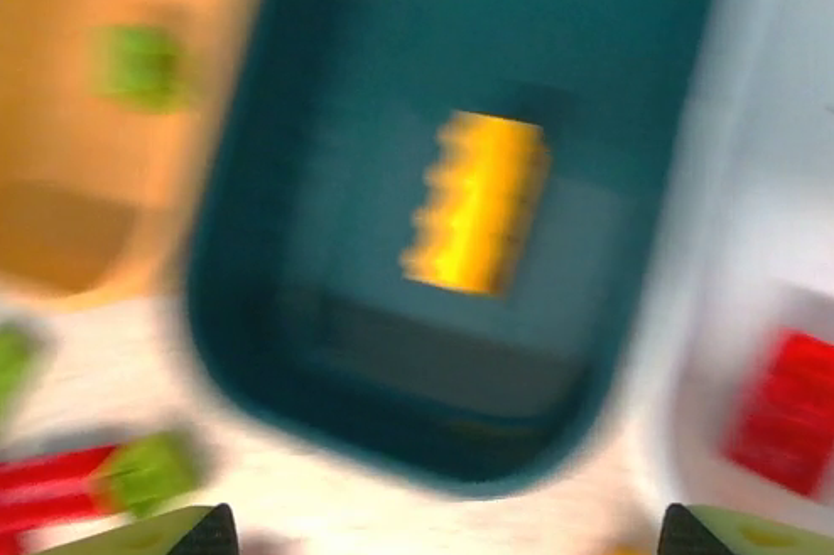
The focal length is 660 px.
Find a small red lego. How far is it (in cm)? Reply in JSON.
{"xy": [785, 437], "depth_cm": 20.8}
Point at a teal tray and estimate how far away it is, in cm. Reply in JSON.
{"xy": [546, 7], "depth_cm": 27.2}
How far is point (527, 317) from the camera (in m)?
0.260
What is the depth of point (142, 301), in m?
0.323
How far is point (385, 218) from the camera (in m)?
0.284
